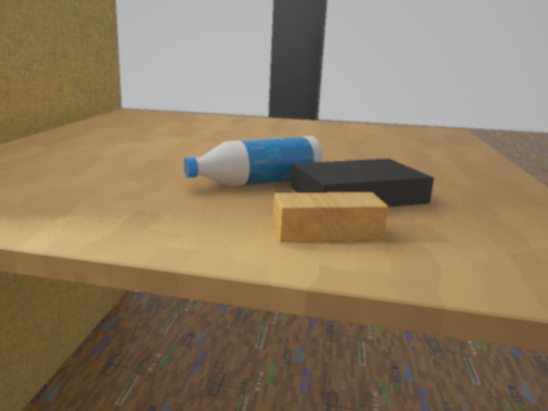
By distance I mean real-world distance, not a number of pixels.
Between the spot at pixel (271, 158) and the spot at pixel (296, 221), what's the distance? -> 7.5 inches.
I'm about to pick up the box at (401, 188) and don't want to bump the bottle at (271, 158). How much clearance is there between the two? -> 0.3 inches.
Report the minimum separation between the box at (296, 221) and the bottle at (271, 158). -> 5.0 inches.
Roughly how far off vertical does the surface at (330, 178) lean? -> 90°.
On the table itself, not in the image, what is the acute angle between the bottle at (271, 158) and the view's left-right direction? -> 27°.
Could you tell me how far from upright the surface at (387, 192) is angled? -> 0°.
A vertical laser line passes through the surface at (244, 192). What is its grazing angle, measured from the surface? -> 90°.
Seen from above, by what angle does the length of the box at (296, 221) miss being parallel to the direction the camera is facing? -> 79°.
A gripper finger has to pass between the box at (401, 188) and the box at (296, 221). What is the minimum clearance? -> 1.5 inches.
